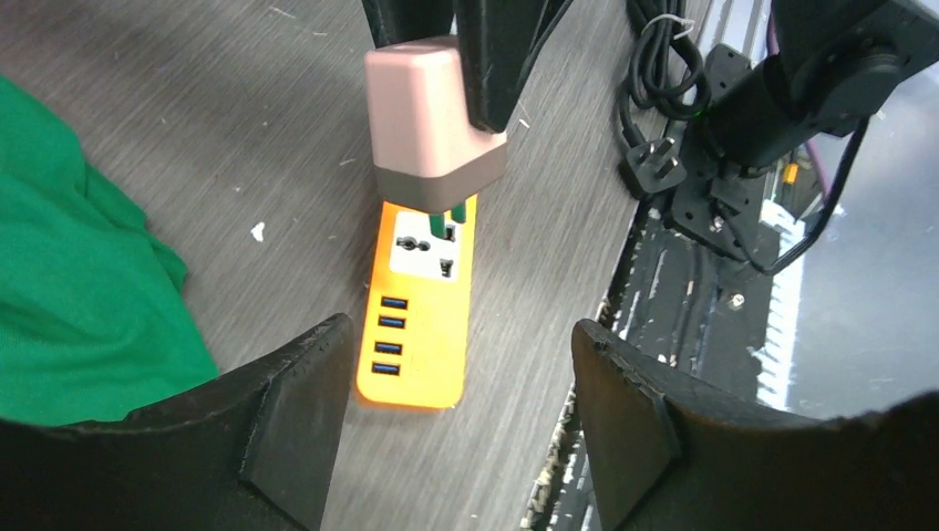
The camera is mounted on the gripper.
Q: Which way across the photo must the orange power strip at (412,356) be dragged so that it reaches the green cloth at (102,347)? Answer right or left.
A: left
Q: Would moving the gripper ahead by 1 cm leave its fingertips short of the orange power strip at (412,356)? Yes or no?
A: yes
